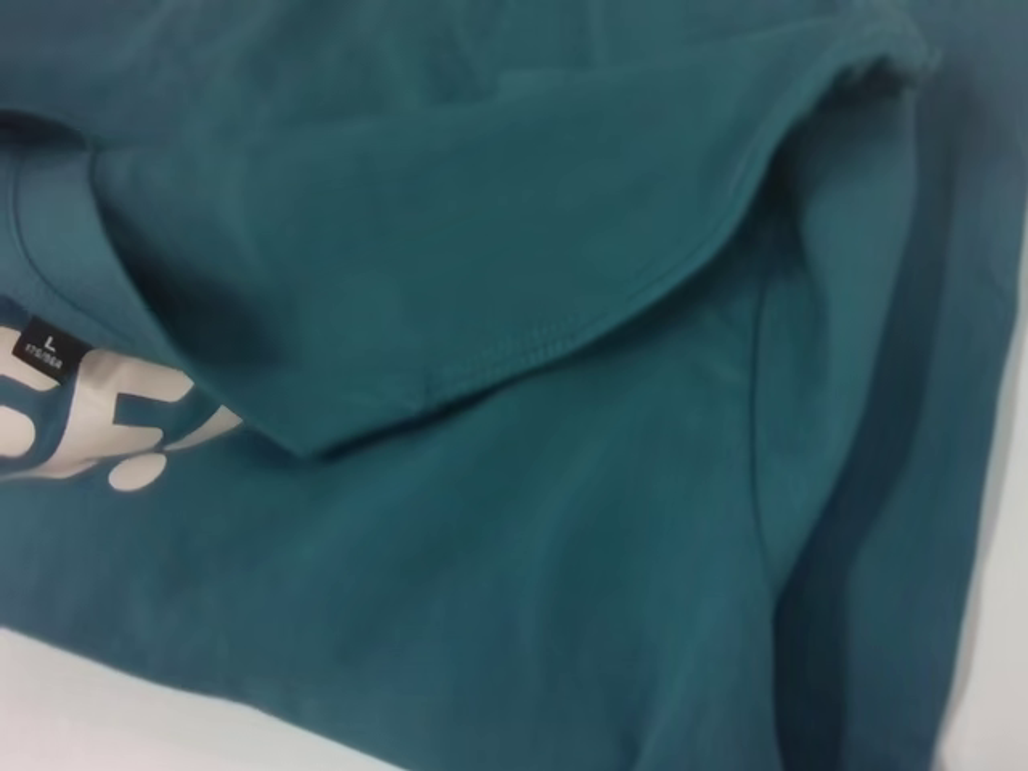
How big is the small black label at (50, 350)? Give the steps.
True size ≈ 1.9 cm
Endpoints: (22, 335), (78, 366)
Size in the image = √((78 - 22)² + (366 - 335)²) = 64 px
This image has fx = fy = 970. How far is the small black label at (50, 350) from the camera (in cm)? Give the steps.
Depth = focal length · true size / size in the image = 970 · 1.9 / 64 = 28.8 cm
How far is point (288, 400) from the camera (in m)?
0.26
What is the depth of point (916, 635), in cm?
21.1
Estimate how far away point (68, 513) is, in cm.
25.5
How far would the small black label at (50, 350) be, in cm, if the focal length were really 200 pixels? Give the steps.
Depth = focal length · true size / size in the image = 200 · 1.9 / 64 = 5.9 cm
